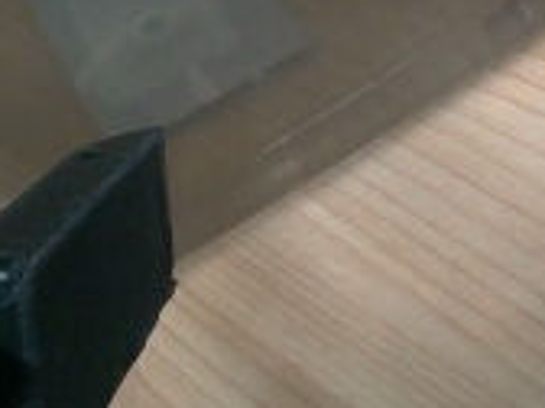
| the spot at (442, 293) camera distance (millimeters) | 125 |
| the spot at (329, 202) depth value (millimeters) | 141 |
| the spot at (313, 56) camera distance (millimeters) | 162 |
| the spot at (115, 273) depth (millimeters) | 82 |
